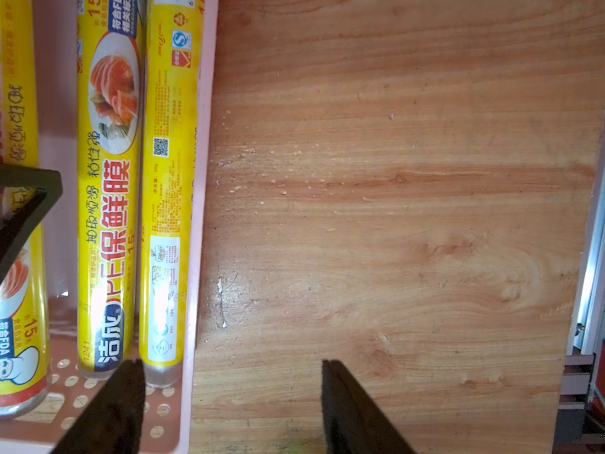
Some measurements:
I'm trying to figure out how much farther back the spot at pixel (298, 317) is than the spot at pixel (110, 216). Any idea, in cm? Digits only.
8.6
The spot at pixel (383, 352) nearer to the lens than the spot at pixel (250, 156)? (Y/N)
N
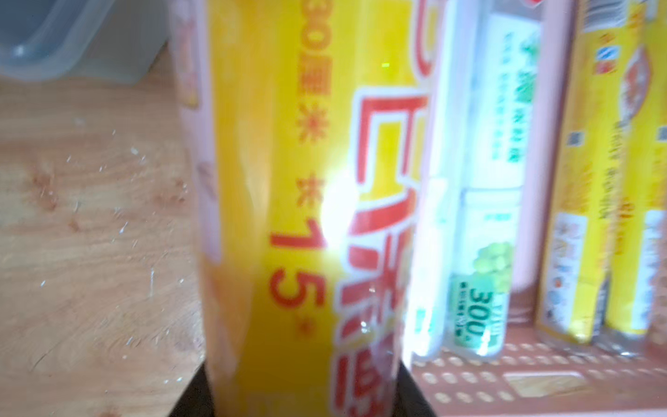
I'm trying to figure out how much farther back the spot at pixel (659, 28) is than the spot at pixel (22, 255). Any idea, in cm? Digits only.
5.6
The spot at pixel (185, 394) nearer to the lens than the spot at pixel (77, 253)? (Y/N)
Y
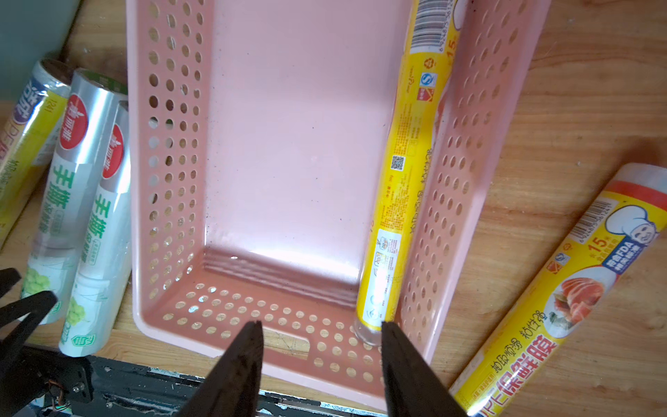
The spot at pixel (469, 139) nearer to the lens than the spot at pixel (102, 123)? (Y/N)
Y
